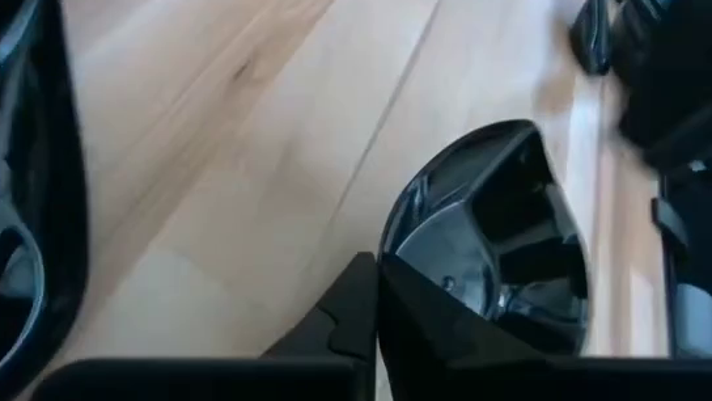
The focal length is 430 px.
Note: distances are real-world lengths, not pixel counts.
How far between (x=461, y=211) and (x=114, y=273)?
0.097 m

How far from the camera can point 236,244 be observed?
0.407ft

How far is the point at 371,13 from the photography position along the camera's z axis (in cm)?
19.5

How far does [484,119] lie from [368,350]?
19.4cm

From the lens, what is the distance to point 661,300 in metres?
0.319

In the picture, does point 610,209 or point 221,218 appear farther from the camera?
point 610,209

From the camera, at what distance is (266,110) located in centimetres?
14.4

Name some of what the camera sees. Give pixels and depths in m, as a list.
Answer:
- squarish glossy black mini plate (492, 256): 0.134 m

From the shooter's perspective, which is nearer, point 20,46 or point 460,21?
point 20,46

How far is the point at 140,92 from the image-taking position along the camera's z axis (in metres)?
0.118

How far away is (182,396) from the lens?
0.035m

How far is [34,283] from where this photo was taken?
88 mm

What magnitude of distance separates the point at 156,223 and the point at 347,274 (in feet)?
0.185

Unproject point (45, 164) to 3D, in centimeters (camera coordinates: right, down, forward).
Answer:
(-6.7, -0.8, 8.8)

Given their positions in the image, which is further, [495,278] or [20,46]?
[495,278]

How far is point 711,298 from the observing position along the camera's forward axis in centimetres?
61.8

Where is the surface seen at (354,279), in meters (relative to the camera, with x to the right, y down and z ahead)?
(-0.001, 0.016, 0.088)

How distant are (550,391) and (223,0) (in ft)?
0.496
